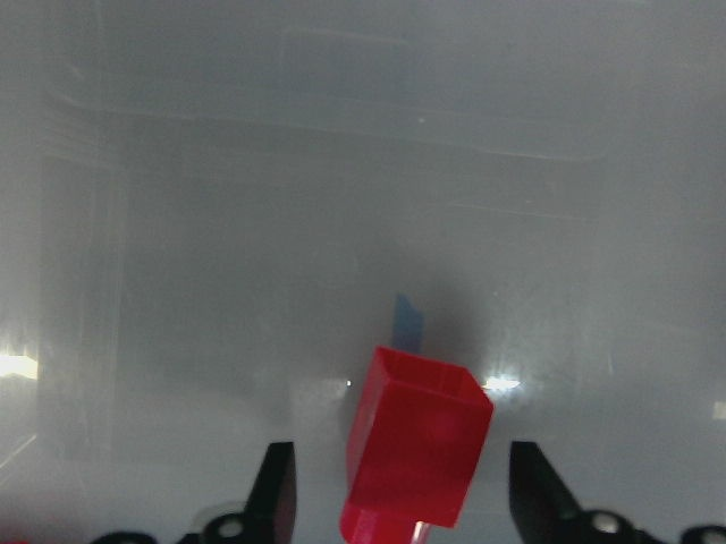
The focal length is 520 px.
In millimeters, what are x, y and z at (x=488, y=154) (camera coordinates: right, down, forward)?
(38, -37, 166)

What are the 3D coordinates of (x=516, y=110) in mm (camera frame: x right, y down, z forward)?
(47, -51, 165)

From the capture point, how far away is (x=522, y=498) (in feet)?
0.47

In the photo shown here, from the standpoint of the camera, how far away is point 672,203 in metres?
0.17

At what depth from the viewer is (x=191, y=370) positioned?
16.8cm

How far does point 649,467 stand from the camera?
18.8 cm

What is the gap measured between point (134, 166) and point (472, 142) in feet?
0.34

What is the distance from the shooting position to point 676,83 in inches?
6.60

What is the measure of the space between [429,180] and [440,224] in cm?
1.5

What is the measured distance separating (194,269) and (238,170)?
3.4cm

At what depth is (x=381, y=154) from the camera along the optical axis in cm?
16.3

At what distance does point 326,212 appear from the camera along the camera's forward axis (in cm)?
16.4

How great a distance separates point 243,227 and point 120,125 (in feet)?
0.15

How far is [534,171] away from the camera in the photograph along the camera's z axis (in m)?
0.17

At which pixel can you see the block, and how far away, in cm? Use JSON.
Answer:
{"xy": [419, 455], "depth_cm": 14.3}
